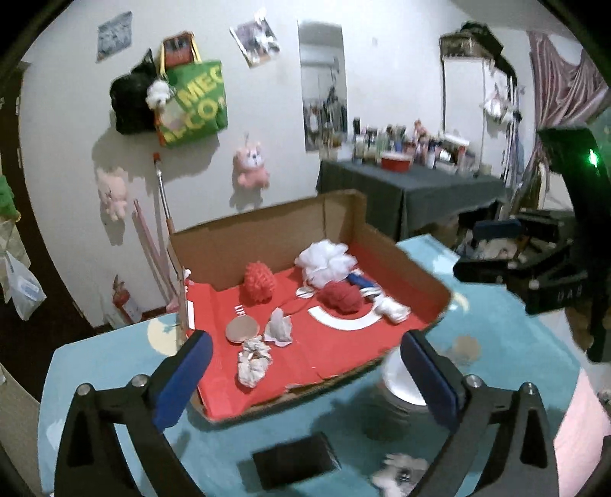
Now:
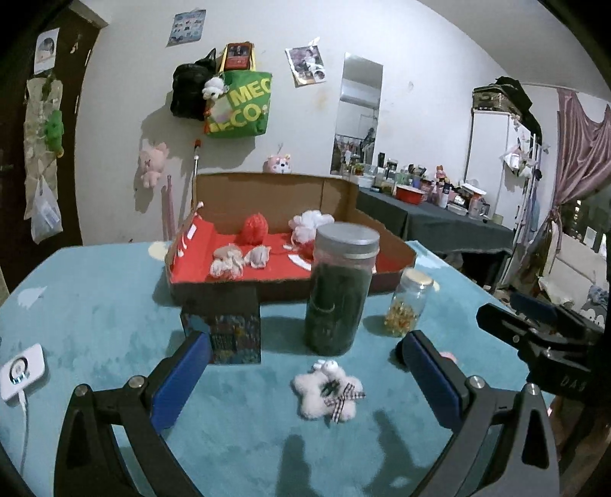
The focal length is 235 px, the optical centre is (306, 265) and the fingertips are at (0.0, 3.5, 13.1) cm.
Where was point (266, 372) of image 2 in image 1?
[346, 478]
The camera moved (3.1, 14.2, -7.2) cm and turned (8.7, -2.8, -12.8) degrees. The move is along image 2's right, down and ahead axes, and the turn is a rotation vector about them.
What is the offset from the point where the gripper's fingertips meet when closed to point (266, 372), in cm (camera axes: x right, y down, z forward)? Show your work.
Same point in image 1: (346, 478)
Lens distortion: too large to triangulate
Depth: about 19.7 cm
Right of the camera: about -3.6 cm
Down from the camera: about 9.9 cm
From the fingertips = (right, down, depth) - fingertips = (-3.6, 9.9, 19.7) - (0.0, 3.5, 13.1) = (-3.6, 6.4, 6.6) cm
Between the fingers? no
